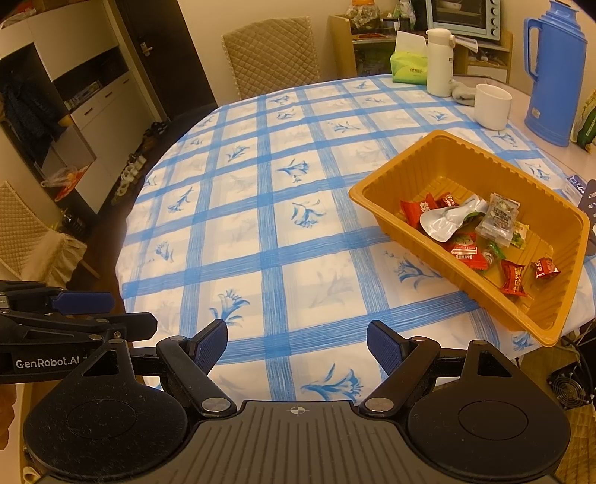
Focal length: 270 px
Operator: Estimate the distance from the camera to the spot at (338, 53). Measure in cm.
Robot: 116.2 cm.
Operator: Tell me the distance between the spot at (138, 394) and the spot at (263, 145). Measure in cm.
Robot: 54.6 cm.
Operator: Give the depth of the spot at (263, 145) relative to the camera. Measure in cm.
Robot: 53.3 cm.
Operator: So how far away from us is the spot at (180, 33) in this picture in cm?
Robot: 203.1 cm.
